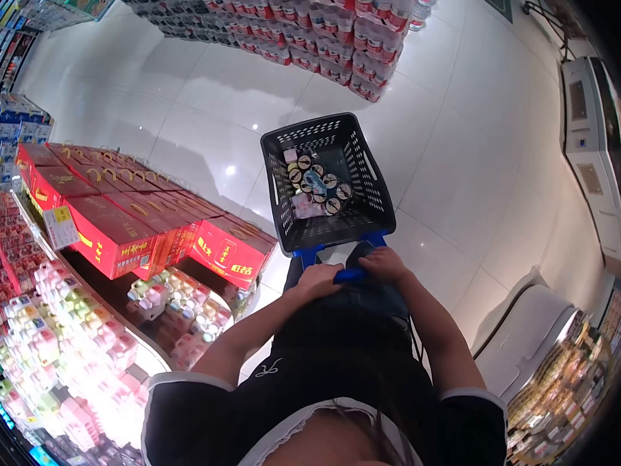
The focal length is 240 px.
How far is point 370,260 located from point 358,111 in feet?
3.324

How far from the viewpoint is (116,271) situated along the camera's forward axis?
498mm

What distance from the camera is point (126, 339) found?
490mm

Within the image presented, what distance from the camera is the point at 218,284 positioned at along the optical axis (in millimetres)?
1316

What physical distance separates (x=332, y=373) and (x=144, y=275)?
0.699 meters

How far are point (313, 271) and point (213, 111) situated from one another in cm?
137.1

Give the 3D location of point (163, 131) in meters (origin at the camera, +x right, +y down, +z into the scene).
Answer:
(-1.009, -0.721, 1.334)

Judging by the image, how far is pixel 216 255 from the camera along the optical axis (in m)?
1.028

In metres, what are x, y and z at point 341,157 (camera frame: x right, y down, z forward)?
(0.165, -0.391, 1.194)

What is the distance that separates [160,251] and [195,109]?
3.499 ft

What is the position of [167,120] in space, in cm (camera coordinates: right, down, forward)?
(-93.0, -76.4, 126.0)

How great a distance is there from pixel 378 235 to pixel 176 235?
2.375ft

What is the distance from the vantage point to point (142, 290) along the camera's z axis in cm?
69.5

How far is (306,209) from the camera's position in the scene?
3.432 ft

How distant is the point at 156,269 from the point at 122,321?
26.7 cm

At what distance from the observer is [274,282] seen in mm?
1433

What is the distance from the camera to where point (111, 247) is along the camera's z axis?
1.547 ft

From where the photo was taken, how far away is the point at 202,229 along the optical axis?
100.7cm
